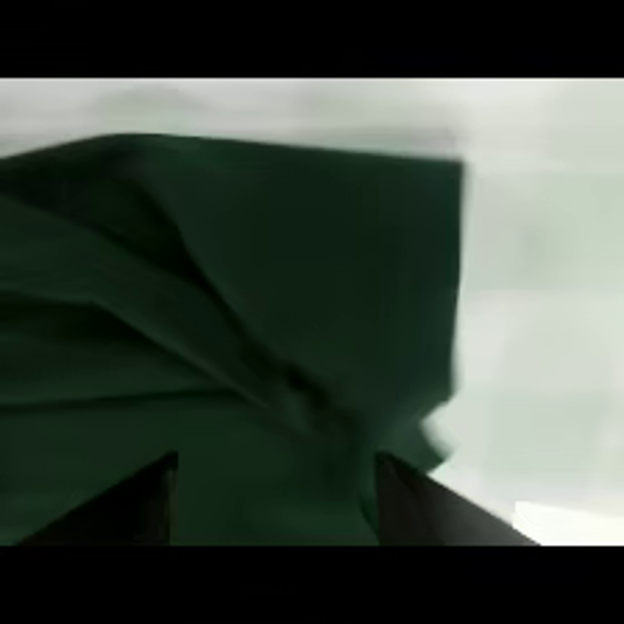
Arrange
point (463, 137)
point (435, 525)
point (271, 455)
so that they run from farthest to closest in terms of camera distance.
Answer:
point (271, 455) > point (463, 137) > point (435, 525)

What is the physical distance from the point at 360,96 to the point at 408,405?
0.390ft

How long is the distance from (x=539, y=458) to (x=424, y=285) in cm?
8.7

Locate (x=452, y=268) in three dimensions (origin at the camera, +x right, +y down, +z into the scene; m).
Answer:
(0.066, -0.028, 0.231)

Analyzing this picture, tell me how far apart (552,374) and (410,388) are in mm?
52

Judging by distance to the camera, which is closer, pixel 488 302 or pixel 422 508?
pixel 422 508

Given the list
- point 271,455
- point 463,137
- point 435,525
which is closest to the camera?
point 435,525

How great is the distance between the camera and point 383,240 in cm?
23.4

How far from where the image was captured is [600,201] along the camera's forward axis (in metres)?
0.206

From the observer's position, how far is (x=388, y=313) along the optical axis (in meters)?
0.243

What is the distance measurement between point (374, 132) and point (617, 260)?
0.091 metres

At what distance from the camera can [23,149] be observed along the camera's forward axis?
260 mm

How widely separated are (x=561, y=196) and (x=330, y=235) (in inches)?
3.09

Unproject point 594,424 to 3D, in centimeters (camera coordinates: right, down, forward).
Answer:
(12.3, 3.0, 24.4)

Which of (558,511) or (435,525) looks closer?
(435,525)

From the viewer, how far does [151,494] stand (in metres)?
0.163

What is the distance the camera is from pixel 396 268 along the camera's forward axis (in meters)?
0.236

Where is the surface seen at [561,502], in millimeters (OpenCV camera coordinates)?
(120, 64, 264)

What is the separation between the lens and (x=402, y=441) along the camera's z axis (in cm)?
26.8

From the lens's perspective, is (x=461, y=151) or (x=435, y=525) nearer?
(x=435, y=525)

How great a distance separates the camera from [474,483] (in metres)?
0.272

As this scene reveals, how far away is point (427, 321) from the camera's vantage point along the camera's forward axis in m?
0.242

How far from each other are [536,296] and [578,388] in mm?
42
